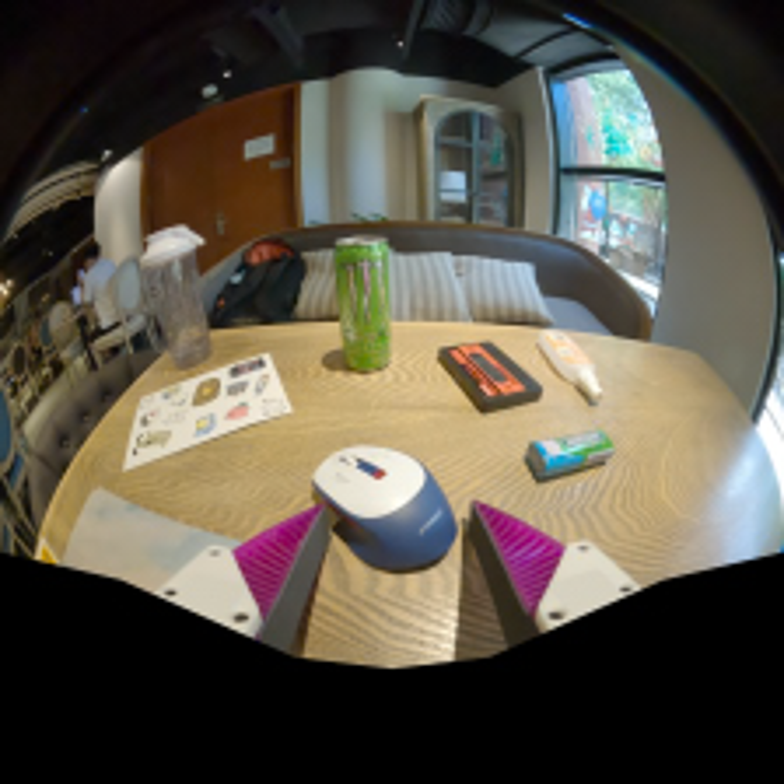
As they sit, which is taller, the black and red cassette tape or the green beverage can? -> the green beverage can
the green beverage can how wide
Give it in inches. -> roughly 1.9 inches
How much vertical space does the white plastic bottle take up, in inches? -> roughly 0.8 inches
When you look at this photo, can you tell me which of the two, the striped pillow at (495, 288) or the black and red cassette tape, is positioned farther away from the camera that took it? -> the striped pillow
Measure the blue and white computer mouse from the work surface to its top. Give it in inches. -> roughly 1.7 inches
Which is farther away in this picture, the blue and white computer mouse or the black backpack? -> the black backpack
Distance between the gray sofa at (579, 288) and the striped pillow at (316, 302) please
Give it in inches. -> roughly 45.8 inches
